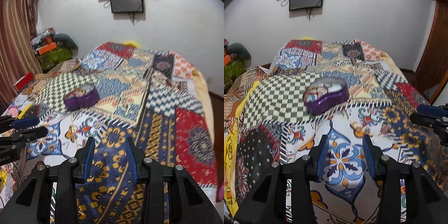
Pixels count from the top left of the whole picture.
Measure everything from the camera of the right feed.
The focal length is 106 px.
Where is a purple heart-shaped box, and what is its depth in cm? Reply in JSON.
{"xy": [326, 98], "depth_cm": 20.6}
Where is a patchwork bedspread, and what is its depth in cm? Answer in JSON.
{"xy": [280, 96], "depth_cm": 24.1}
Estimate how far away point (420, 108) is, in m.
0.153
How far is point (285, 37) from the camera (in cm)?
94.9
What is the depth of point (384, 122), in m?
0.193
